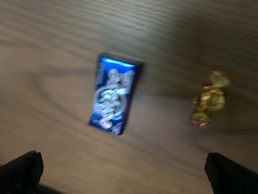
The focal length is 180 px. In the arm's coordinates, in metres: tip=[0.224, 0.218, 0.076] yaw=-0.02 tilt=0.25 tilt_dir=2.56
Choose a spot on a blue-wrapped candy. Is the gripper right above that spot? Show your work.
Blue-wrapped candy: at (113, 99)
Going straight down, the gripper lands at: (145, 98)
Gap right in the image ≈ -0.030 m
Gap up in the image ≈ 0.000 m
Image right, in the arm's axes = (cos(yaw), sin(yaw)) = (cos(-0.02), sin(-0.02)) = (1.000, -0.020)
Image up, in the arm's axes = (-sin(yaw), cos(yaw)) = (0.020, 1.000)
Move = gap right × image right + gap up × image up = -0.030 × (1.000, -0.020) + 0.000 × (0.020, 1.000) = (-0.030, 0.001) m
New position = tip + move = (0.224, 0.218) + (-0.030, 0.001) = (0.194, 0.219) m
Distance to move = √((-0.030)² + 0.001²) = 0.030 m
Lined up (within 0.02 m)? 0.030 ≥ 0.02, so no
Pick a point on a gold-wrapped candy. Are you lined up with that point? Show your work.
Gold-wrapped candy: at (208, 102)
Going straight down, the gripper lands at: (145, 98)
Gap right in the image ≈ 0.057 m
Gap up in the image ≈ 0.007 m, ignoring height (the point only appears below the landing spot because of the viewpoint)
Image right, in the arm's axes = (cos(yaw), sin(yaw)) = (cos(-0.02), sin(-0.02)) = (1.000, -0.020)
Image up, in the arm's axes = (-sin(yaw), cos(yaw)) = (0.020, 1.000)
Move = gap right × image right + gap up × image up = 0.057 × (1.000, -0.020) + 0.007 × (0.020, 1.000) = (0.057, 0.006) m
New position = tip + move = (0.224, 0.218) + (0.057, 0.006) = (0.281, 0.224) m
Distance to move = √(0.057² + 0.006²) = 0.057 m
Lined up (within 0.02 m)? 0.057 ≥ 0.02, so no
